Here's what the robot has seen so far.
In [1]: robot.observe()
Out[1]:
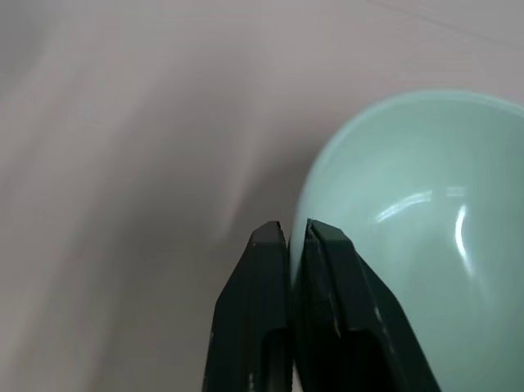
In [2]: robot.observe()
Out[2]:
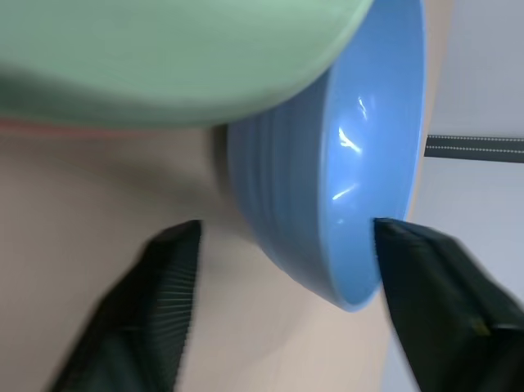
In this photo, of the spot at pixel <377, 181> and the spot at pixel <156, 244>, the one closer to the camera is the spot at pixel <156, 244>.
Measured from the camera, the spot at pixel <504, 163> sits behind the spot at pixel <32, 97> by 22.7 inches.
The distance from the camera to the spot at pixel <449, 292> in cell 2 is 2.4 inches.
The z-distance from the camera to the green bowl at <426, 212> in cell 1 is 5.2 inches.
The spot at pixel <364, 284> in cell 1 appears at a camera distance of 2.6 inches.
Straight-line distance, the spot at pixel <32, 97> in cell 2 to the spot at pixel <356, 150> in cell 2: 7.2 inches.
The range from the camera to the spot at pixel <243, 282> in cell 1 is 2.6 inches.
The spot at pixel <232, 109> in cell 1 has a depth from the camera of 6.9 inches.
